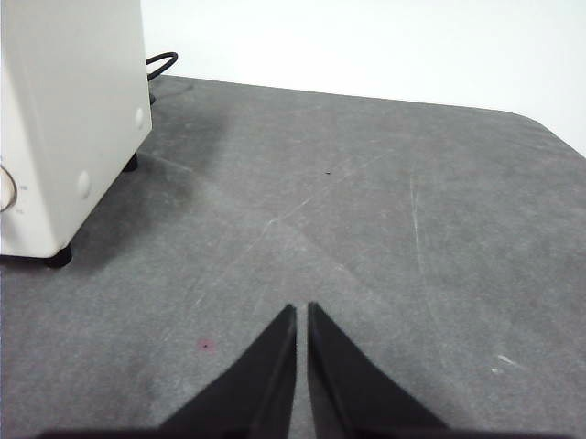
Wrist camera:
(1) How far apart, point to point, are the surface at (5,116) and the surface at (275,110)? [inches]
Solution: 17 inches
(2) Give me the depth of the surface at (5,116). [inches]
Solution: 8 inches
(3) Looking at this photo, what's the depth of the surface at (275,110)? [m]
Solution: 0.59 meters
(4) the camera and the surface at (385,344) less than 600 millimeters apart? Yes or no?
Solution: yes
